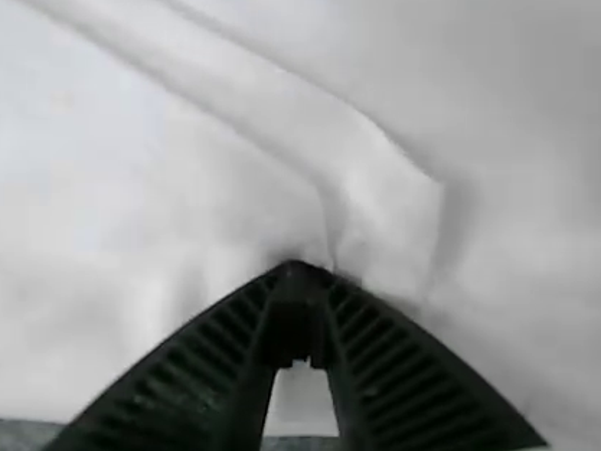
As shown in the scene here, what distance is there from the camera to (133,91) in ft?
0.37

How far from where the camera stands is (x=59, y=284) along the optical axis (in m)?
0.13

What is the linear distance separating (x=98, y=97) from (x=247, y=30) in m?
0.03

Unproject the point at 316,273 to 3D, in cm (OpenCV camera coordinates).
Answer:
(0.3, 0.9, 12.2)

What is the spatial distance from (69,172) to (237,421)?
0.177 ft

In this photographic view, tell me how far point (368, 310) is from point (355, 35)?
0.154ft

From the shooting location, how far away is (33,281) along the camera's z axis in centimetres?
12.7

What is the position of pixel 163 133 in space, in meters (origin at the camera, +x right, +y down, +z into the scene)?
(-0.024, -0.016, 0.115)

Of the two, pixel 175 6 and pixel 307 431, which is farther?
pixel 307 431

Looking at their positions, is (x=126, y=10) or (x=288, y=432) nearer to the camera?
(x=126, y=10)

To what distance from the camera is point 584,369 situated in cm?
13.0

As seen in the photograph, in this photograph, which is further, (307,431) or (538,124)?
(307,431)

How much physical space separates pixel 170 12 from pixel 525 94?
6.3cm

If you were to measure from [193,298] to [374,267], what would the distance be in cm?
3.5

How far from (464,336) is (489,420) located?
0.04 meters

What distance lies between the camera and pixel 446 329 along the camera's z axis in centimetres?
12.8

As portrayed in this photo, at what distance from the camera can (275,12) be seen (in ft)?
0.36

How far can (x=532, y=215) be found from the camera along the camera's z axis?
0.394 ft

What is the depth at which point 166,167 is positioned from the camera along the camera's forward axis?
11.8cm

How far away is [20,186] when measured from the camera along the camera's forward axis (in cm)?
11.9

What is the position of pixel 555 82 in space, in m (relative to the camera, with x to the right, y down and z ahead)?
(0.045, -0.025, 0.112)
